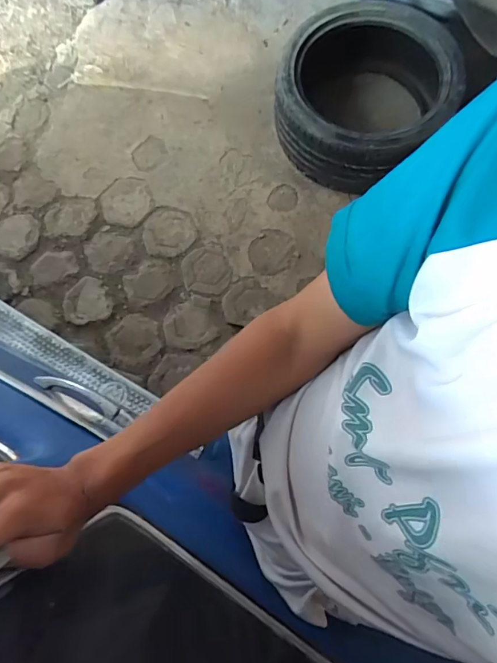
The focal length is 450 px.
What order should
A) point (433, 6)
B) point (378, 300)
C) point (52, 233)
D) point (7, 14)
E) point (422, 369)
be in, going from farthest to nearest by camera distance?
point (7, 14), point (52, 233), point (433, 6), point (378, 300), point (422, 369)

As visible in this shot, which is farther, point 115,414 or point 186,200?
point 186,200

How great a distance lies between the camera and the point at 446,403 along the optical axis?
0.862 feet

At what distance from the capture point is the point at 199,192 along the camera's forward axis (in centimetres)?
154.9

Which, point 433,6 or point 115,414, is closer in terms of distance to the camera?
point 115,414

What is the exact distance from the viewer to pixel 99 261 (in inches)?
63.68

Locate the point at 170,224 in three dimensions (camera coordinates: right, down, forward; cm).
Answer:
(-27.6, -38.0, 158.6)

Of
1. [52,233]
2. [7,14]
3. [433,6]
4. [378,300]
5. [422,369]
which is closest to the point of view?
[422,369]

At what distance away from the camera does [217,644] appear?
19.88 inches

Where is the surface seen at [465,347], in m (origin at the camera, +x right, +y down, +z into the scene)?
(0.120, 0.008, 0.246)

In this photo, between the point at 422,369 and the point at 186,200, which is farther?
the point at 186,200

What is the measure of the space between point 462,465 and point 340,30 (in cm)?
156.2

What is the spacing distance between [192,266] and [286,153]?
0.529 metres

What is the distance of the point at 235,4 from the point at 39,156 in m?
1.022

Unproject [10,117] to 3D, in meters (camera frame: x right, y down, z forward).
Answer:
(-0.946, -0.852, 1.785)

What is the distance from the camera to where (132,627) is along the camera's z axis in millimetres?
507

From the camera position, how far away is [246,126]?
164.7 centimetres

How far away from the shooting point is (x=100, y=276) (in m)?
1.572

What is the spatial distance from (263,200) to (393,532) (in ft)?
4.515

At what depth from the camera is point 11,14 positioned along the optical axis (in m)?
1.925

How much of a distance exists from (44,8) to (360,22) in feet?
4.658

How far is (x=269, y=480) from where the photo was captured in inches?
16.41
